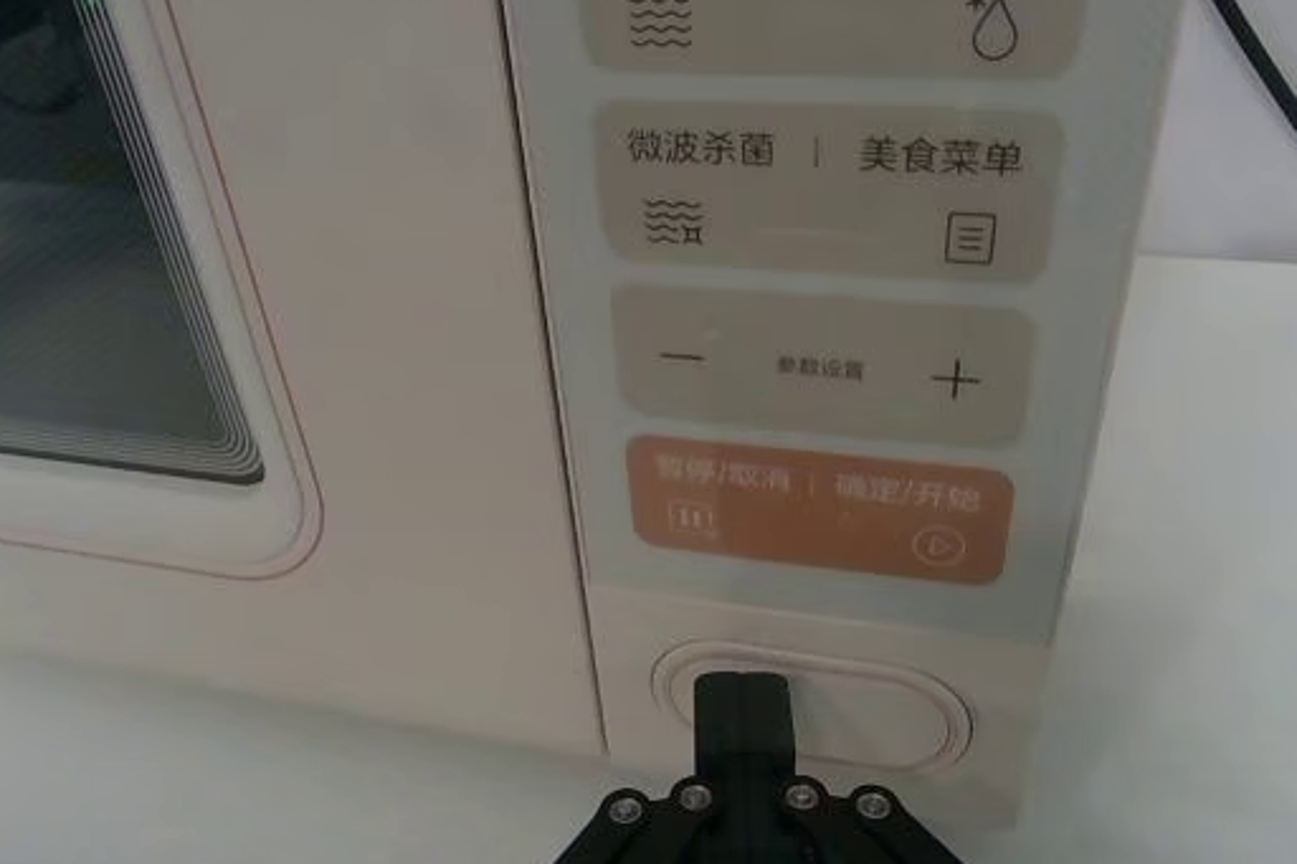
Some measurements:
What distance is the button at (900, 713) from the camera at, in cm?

17.7

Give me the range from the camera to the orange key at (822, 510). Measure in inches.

6.1

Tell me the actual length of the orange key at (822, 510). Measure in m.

0.059

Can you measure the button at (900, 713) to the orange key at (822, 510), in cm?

4.7

